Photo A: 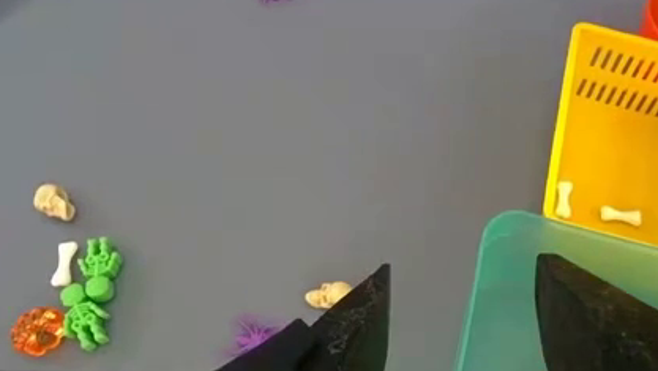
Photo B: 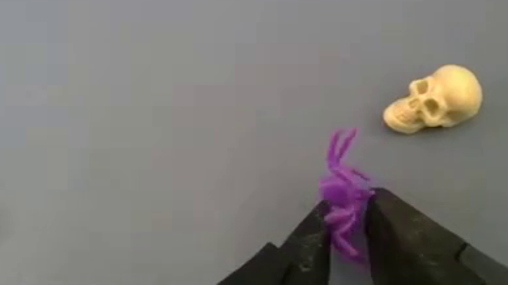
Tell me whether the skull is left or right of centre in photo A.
left

